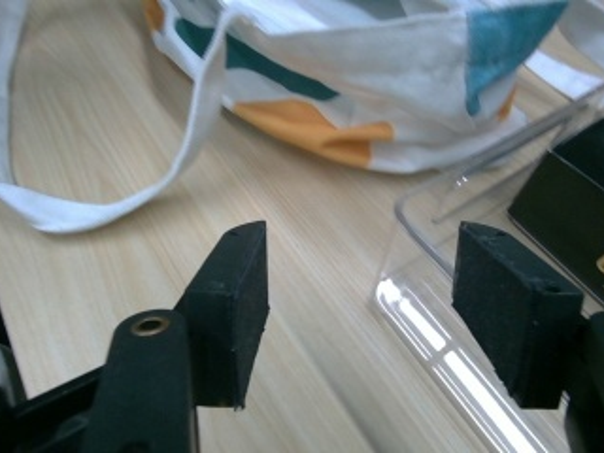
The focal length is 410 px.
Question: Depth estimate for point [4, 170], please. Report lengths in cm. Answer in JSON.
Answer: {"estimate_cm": 25.6}

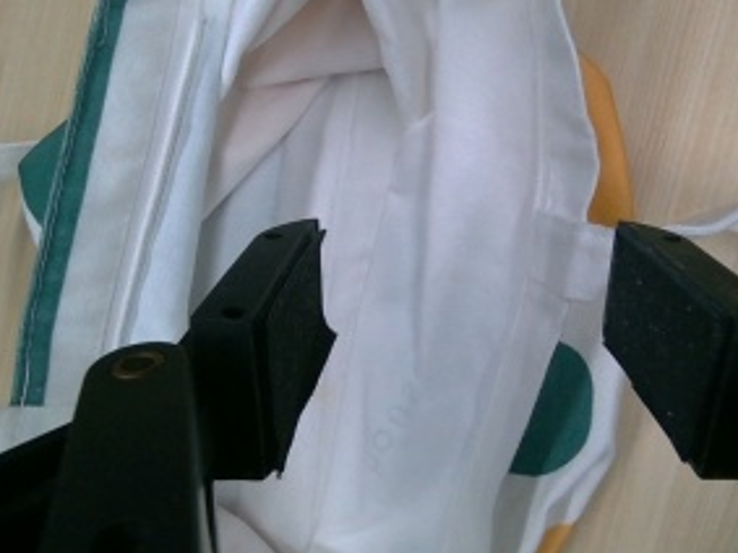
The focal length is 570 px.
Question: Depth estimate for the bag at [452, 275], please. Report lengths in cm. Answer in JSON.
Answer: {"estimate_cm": 21.6}

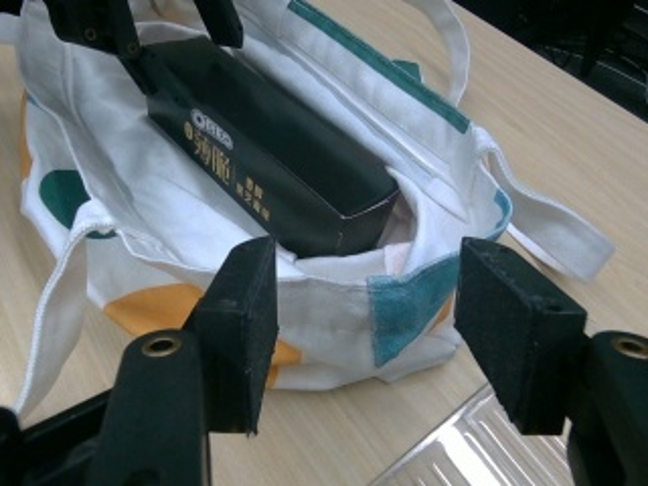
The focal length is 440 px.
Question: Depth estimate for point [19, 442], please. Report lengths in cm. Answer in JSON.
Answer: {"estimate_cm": 5.9}

